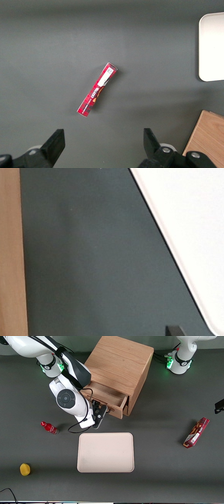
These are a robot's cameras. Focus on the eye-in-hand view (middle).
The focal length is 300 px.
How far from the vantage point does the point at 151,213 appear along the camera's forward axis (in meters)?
0.369

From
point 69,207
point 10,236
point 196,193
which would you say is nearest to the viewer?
point 10,236

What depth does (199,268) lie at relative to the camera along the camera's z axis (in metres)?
0.371

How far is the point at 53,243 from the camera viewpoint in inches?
15.86

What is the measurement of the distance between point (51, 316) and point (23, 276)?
0.670 ft

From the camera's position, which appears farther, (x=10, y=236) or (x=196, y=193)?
(x=196, y=193)

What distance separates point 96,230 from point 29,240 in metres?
0.098

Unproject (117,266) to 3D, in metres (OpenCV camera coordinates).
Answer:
(0.007, 0.019, 0.392)

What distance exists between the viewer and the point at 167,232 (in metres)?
0.370

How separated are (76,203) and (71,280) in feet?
0.345

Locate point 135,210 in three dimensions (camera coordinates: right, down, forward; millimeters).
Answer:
(29, -52, 374)

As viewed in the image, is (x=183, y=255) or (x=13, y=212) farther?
(x=183, y=255)

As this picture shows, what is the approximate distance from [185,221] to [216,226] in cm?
3.6

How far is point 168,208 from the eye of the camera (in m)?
0.365

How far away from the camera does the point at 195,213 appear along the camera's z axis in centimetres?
36.1

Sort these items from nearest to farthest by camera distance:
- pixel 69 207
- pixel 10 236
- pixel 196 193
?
pixel 10 236
pixel 196 193
pixel 69 207

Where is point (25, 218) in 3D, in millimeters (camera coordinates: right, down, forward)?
(-120, -47, 405)

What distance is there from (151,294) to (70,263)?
115mm

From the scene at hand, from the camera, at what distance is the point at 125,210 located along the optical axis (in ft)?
1.234

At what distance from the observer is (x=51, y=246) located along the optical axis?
404mm

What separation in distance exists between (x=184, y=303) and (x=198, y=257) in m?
0.061

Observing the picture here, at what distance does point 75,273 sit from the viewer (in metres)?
0.404

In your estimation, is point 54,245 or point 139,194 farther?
point 54,245
